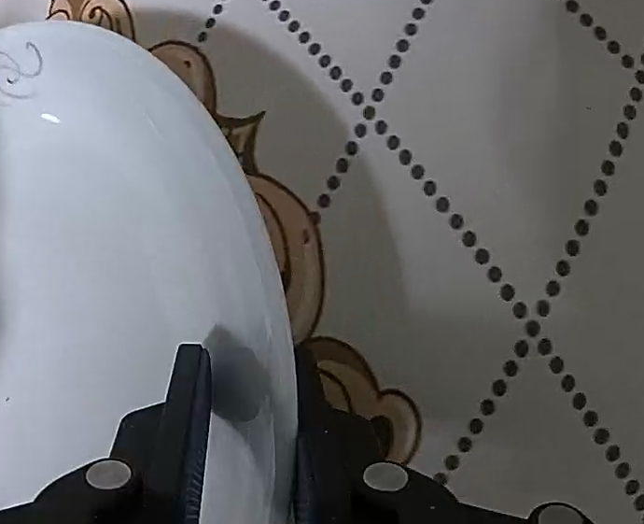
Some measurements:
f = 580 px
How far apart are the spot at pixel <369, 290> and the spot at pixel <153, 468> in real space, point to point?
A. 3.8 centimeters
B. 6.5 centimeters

B

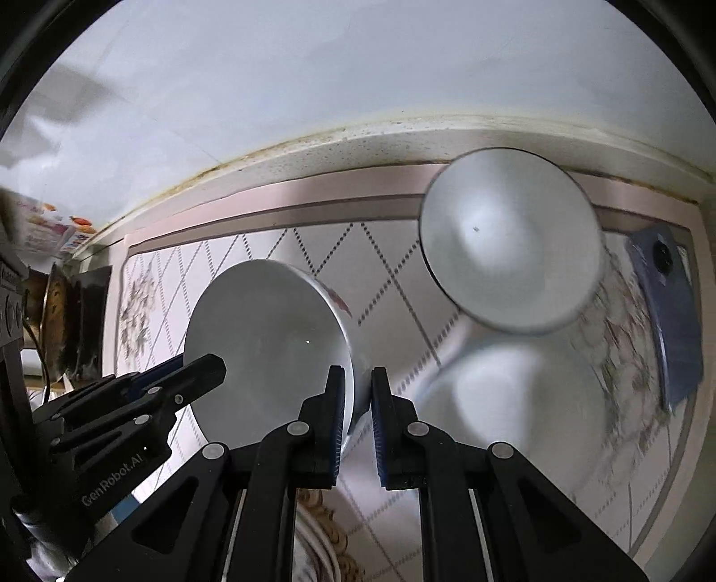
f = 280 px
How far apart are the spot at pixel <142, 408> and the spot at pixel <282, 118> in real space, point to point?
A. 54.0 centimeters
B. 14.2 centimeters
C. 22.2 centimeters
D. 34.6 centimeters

C

